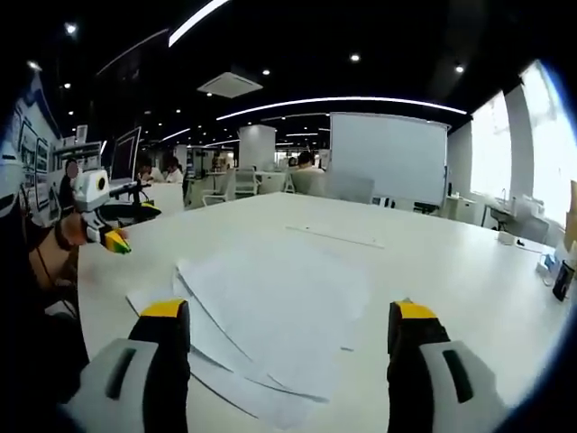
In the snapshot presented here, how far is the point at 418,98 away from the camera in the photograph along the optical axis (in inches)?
106.61

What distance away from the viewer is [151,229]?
49.9cm

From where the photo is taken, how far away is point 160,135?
4.966m

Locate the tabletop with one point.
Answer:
[451, 271]

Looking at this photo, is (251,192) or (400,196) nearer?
(400,196)

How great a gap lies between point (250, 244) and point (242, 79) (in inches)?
130.27

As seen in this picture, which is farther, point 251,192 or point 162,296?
point 251,192

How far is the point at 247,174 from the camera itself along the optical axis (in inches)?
138.95

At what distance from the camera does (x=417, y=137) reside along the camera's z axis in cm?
101.3

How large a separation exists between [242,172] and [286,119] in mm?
2401

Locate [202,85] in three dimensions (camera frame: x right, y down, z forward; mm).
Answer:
(-1564, -2431, 2534)

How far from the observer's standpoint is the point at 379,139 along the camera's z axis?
113.1 cm

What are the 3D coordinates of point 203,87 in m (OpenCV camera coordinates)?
(-1.561, -2.419, 2.580)

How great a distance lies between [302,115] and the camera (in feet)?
14.920

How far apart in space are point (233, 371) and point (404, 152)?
1419mm

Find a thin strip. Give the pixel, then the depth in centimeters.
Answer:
(334, 237), 50.8 centimeters

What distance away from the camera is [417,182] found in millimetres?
1099

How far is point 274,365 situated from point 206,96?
15.952 feet
